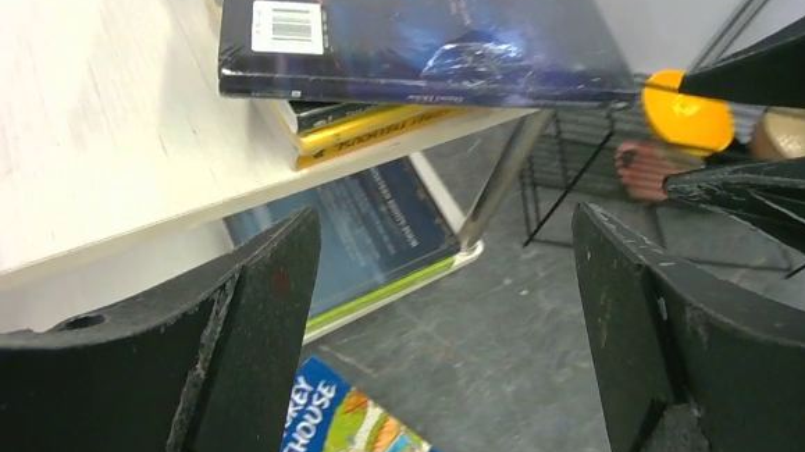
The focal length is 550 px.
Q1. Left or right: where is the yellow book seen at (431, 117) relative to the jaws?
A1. The yellow book seen at (431, 117)? left.

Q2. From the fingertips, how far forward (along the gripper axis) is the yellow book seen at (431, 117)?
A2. Roughly 14.6 cm.

